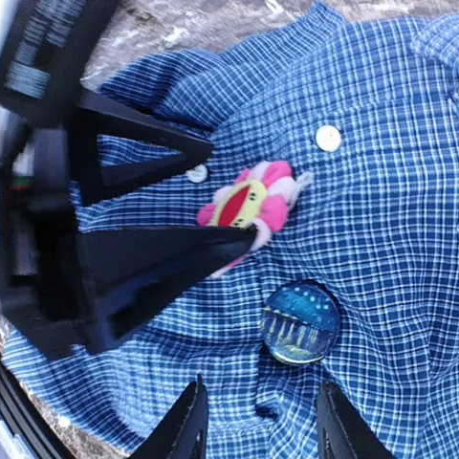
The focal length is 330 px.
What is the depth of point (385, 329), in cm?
14.5
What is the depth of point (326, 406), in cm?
8.1
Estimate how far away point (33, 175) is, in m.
0.092
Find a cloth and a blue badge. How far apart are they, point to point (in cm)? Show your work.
Cloth: at (436, 212), depth ≈ 13.8 cm
Blue badge: at (300, 322), depth ≈ 15.9 cm
Offset in the image plane ≈ 8.3 cm
Depth offset = 15.9 - 13.8 = 2.1 cm
Total distance = sqrt(offset in the image plane^2 + depth offset^2) = sqrt(8.3^2 + 2.1^2) = 8.6 cm
